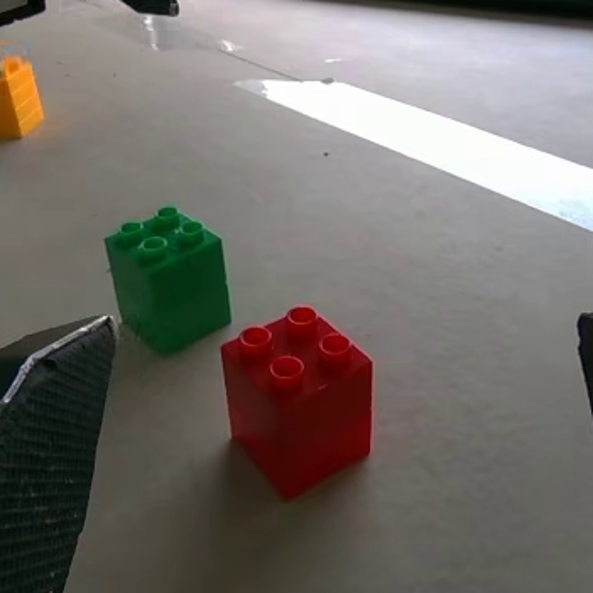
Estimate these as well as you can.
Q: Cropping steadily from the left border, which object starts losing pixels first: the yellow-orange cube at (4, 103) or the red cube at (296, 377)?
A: the yellow-orange cube
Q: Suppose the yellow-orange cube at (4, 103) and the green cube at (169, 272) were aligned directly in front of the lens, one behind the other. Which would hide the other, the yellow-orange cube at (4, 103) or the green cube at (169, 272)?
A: the green cube
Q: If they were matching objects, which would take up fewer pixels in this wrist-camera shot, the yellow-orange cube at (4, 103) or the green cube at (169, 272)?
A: the yellow-orange cube
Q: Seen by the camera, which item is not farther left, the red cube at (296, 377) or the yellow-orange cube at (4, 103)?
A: the red cube
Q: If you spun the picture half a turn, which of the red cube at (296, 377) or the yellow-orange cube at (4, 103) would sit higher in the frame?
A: the red cube
